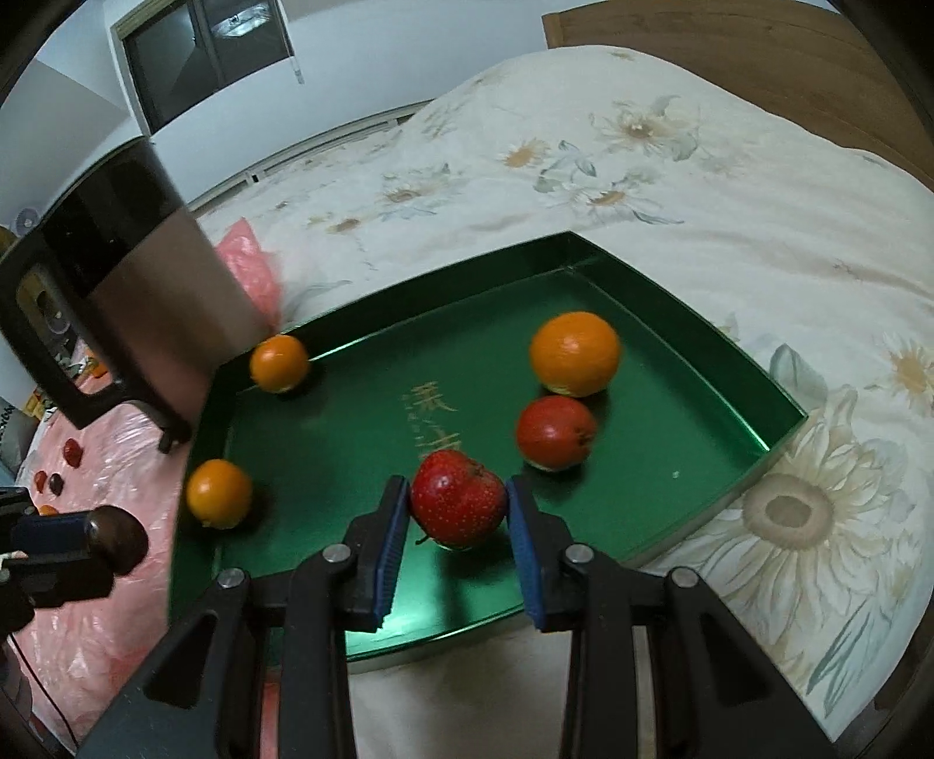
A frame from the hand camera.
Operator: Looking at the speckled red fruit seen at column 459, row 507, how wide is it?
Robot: 3.1 cm
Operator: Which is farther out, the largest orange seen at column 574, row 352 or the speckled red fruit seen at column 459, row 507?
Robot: the largest orange
